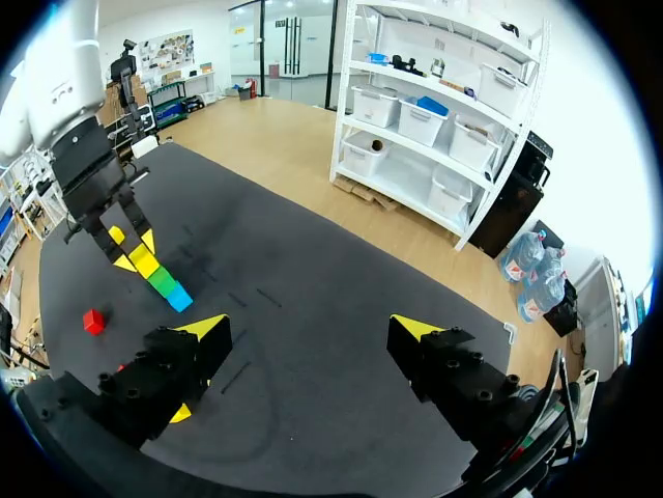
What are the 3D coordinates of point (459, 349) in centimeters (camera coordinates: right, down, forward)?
(5.3, 4.0, 6.2)

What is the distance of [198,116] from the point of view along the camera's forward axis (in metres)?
2.659

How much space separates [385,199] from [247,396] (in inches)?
58.77

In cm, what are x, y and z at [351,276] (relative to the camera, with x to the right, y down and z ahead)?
(5.1, 5.2, 33.0)

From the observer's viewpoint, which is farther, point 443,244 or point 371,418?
point 443,244

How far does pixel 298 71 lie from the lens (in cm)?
267.6

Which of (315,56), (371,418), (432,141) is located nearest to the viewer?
(371,418)

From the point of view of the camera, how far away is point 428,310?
295 mm

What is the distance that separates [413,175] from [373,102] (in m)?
0.673

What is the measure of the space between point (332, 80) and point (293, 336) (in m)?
3.381

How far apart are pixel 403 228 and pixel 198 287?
1.339m

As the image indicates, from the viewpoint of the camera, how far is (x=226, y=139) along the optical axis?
6.845 feet

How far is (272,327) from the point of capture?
0.272 m

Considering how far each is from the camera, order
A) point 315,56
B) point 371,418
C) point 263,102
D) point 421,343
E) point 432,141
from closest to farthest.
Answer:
point 421,343
point 371,418
point 432,141
point 315,56
point 263,102

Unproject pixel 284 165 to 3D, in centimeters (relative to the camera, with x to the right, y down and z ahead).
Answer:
(-29.1, -65.9, 179.3)

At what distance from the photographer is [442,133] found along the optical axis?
118.6cm

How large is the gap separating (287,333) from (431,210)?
4.454 ft

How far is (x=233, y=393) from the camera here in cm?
20.7

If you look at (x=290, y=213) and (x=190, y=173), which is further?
(x=190, y=173)

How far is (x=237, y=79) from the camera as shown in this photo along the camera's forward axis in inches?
122.45

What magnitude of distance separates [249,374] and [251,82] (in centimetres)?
416.9

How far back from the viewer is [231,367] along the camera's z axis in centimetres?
22.9

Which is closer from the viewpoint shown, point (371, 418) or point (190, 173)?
point (371, 418)
